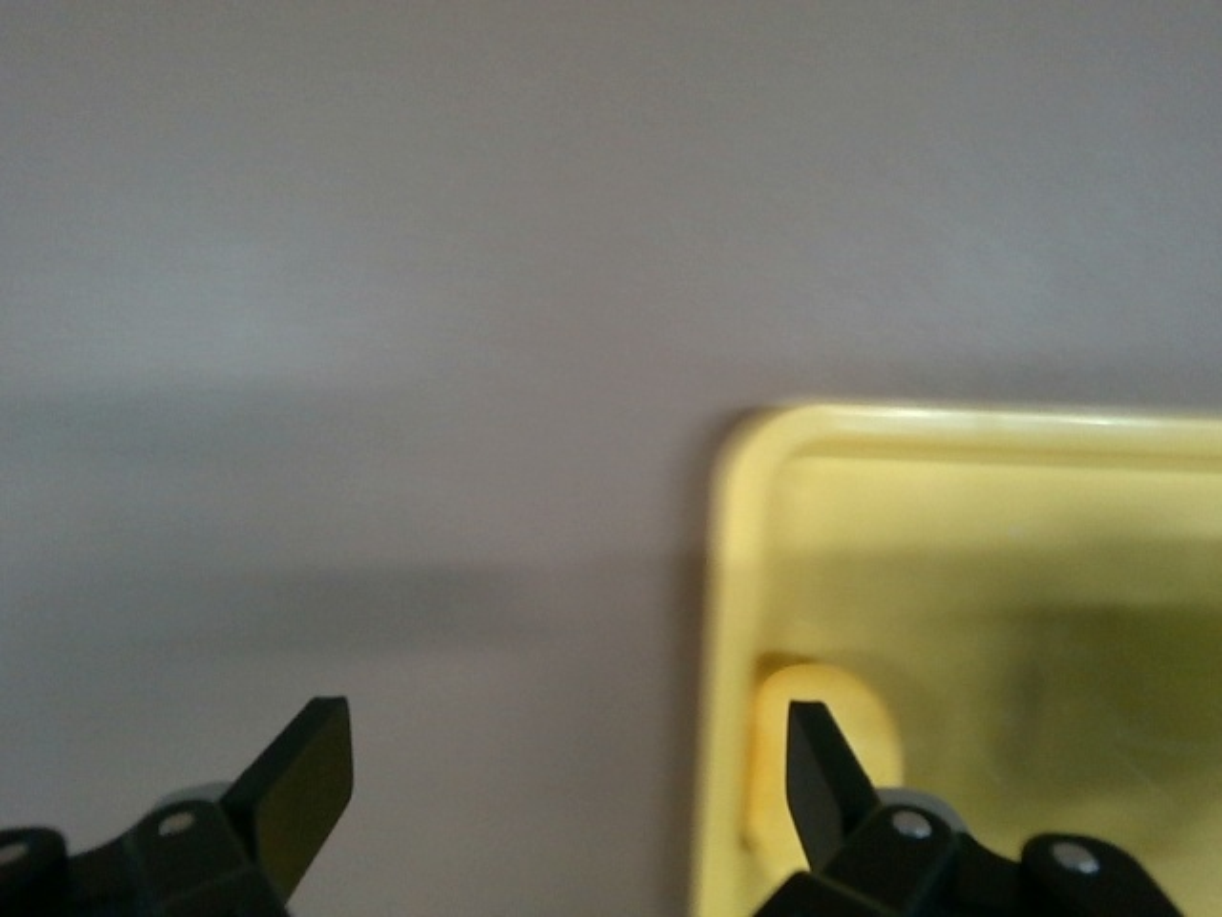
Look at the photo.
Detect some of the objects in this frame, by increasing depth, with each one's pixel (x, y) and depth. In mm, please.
1. yellow round object: [862, 715]; 287 mm
2. yellow plastic tray: [1011, 618]; 317 mm

